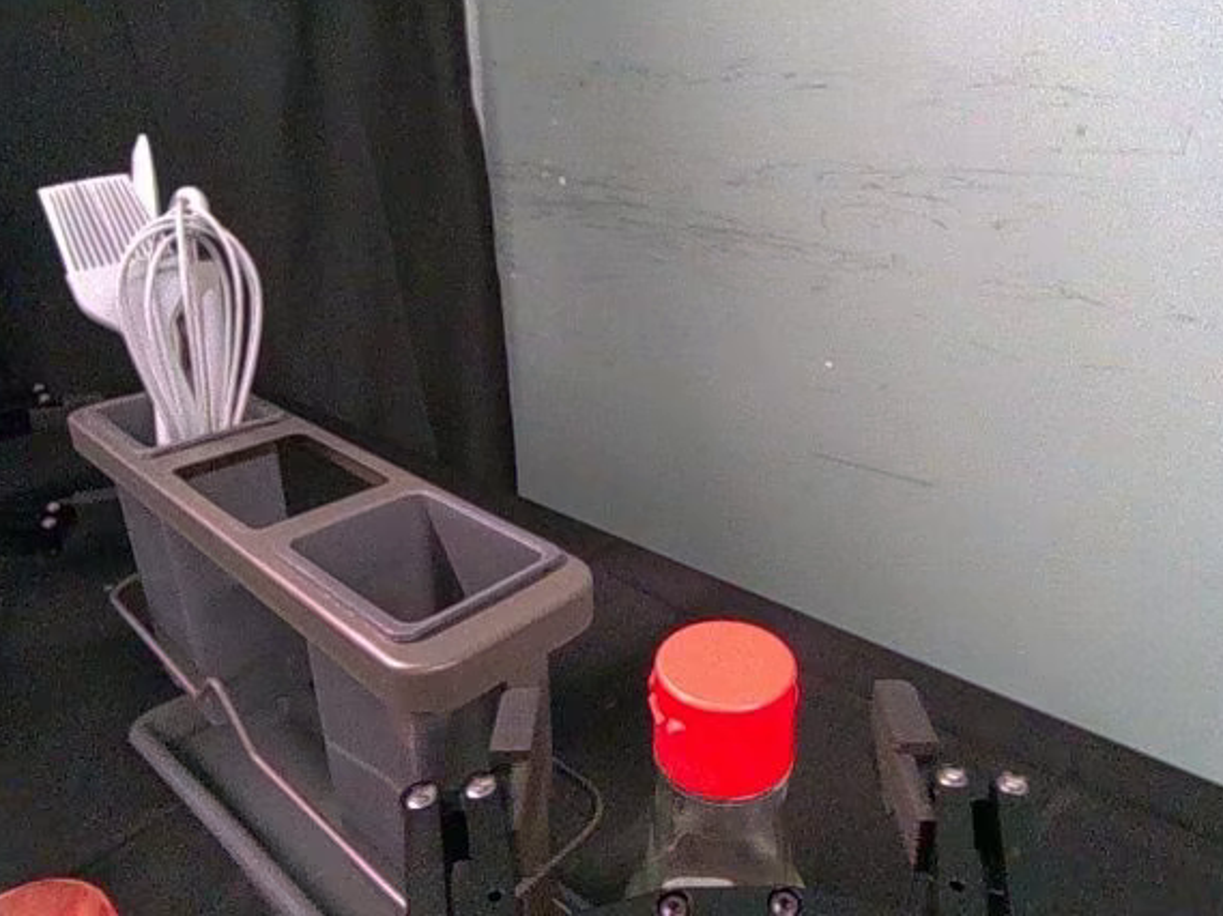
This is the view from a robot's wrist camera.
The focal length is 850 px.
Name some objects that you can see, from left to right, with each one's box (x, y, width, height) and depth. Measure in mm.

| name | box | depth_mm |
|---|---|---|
| white slotted spatula | [39, 174, 111, 157] | 296 |
| gray utensil holder | [69, 396, 522, 481] | 226 |
| white whisk | [118, 189, 144, 254] | 295 |
| glass bottle with red cap | [628, 621, 174, 276] | 159 |
| red round object | [649, 621, 151, 181] | 159 |

